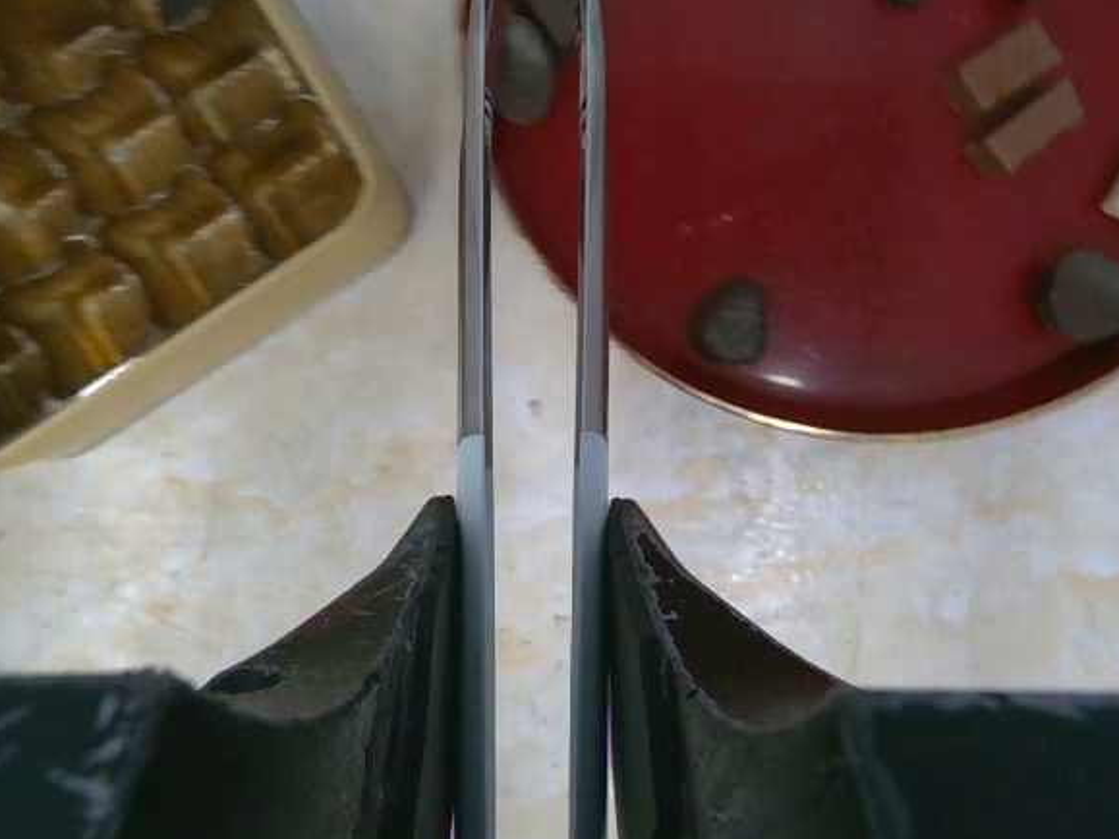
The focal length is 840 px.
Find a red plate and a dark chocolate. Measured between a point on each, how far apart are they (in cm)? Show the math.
Red plate: at (793, 178), depth: about 31.2 cm
Dark chocolate: at (1094, 290), depth: about 29.1 cm
Offset in the image plane: about 11.0 cm
Depth offset = 31.2 - 29.1 = 2.1 cm
Straight-line distance = sqrt(offset in the image plane^2 + depth offset^2) = sqrt(11.0^2 + 2.1^2) = 11.2 cm
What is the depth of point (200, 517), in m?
0.33
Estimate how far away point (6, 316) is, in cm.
27.9
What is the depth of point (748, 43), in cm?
31.0
